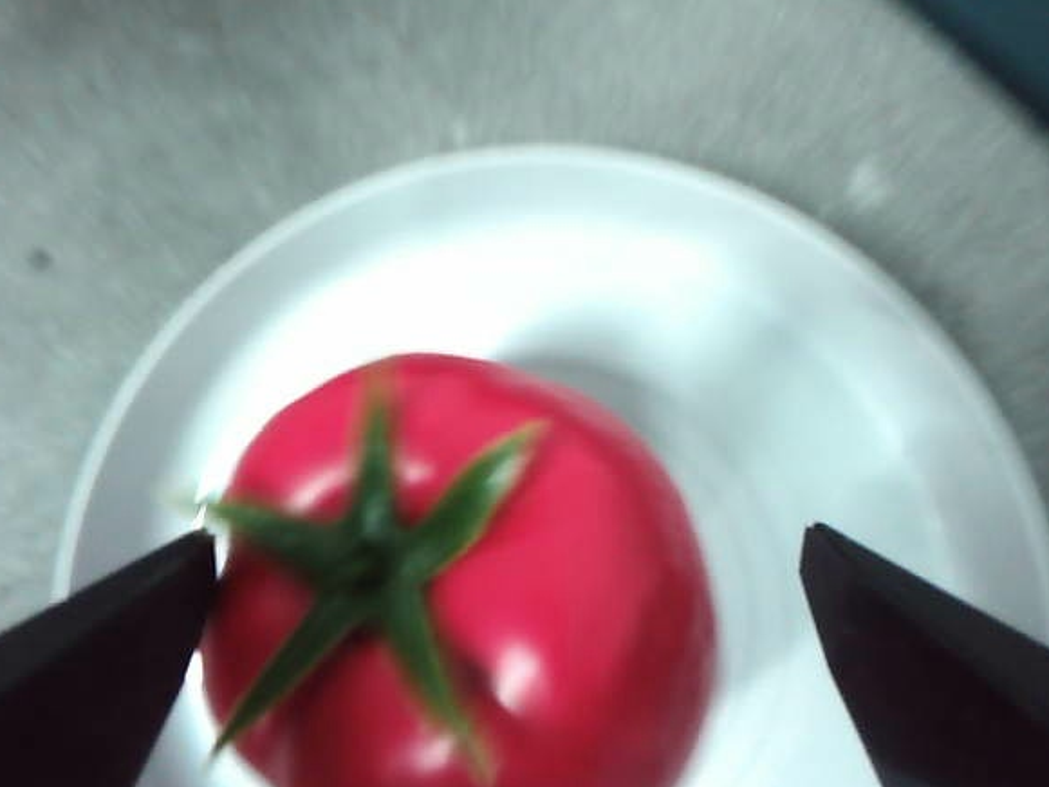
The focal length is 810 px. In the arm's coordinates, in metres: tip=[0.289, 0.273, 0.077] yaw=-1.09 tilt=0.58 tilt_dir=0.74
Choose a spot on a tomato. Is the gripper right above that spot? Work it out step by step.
Tomato: at (463, 578)
Going straight down, the gripper lands at: (517, 552)
Gap right in the image ≈ -0.003 m
Gap up in the image ≈ -0.002 m
Image right, in the arm's axes = (cos(yaw), sin(yaw)) = (cos(-1.09), sin(-1.09)) = (0.462, -0.887)
Image up, in the arm's axes = (-sin(yaw), cos(yaw)) = (0.887, 0.462)
Move = gap right × image right + gap up × image up = -0.003 × (0.462, -0.887) + (-0.002) × (0.887, 0.462) = (-0.003, 0.002) m
Goal = tip + move = (0.289, 0.273) + (-0.003, 0.002) = (0.286, 0.275) m
Length of the move = √((-0.003)² + 0.002²) = 0.004 m
Lined up (within 0.02 m)? 0.004 < 0.02, so yes
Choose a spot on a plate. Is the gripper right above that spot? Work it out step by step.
Plate: at (822, 342)
Going straight down, the gripper lands at: (517, 552)
Gap right in the image ≈ 0.055 m
Gap up in the image ≈ 0.040 m
Image right, in the arm's axes = (cos(yaw), sin(yaw)) = (cos(-1.09), sin(-1.09)) = (0.462, -0.887)
Image up, in the arm's axes = (-sin(yaw), cos(yaw)) = (0.887, 0.462)
Move = gap right × image right + gap up × image up = 0.055 × (0.462, -0.887) + 0.040 × (0.887, 0.462) = (0.061, -0.030) m
Goal = tip + move = (0.289, 0.273) + (0.061, -0.030) = (0.350, 0.243) m
Length of the move = √(0.061² + (-0.030)²) = 0.068 m
Lined up (within 0.02 m)? 0.068 ≥ 0.02, so no
